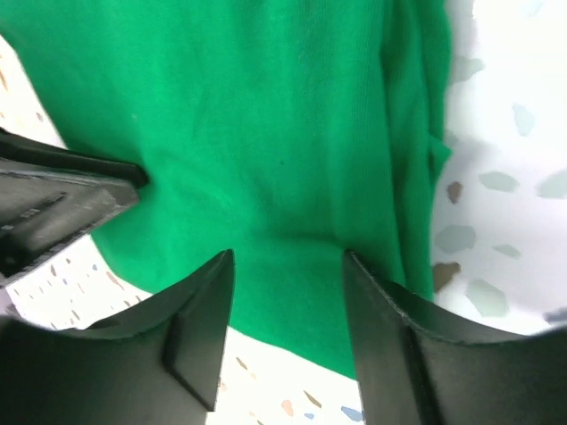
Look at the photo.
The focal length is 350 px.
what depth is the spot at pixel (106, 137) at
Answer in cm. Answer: 20.4 centimeters
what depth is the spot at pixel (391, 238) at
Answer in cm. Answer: 12.9 centimeters
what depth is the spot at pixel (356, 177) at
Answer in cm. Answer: 12.6 centimeters
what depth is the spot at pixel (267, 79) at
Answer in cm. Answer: 12.8 centimeters
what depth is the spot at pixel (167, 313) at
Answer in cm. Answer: 8.1 centimeters
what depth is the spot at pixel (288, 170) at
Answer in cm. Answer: 14.3 centimeters
